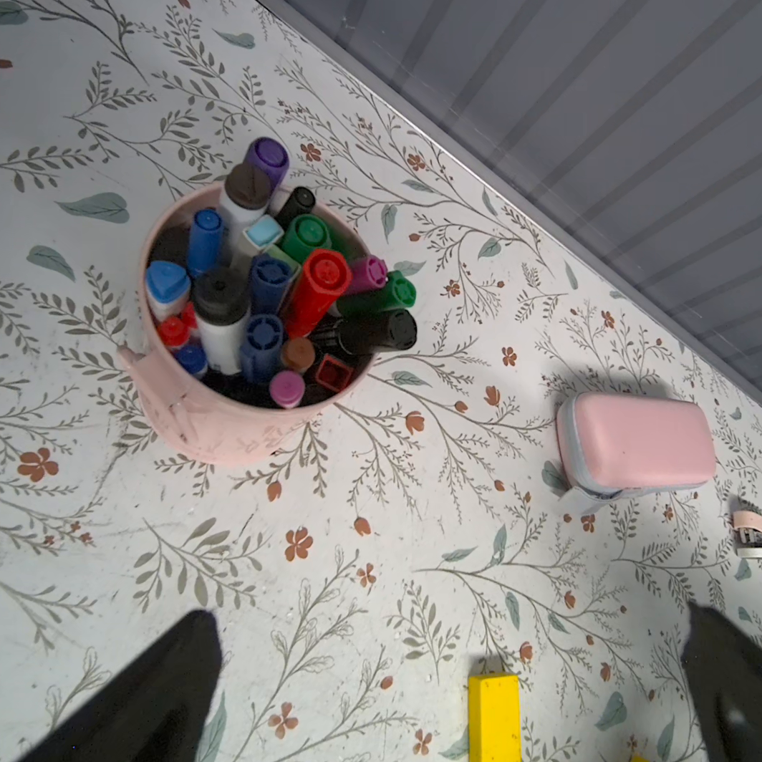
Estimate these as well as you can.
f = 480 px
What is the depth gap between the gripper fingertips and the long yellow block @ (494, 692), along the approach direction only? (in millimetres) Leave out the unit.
111
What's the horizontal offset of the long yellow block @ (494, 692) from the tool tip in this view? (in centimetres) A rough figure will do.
right by 3
